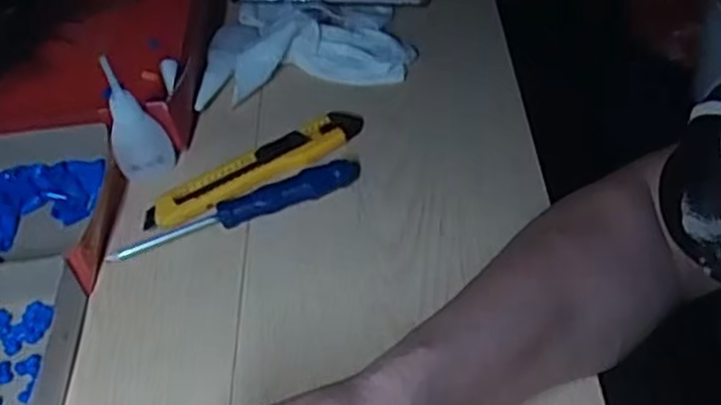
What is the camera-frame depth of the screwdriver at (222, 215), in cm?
48.2
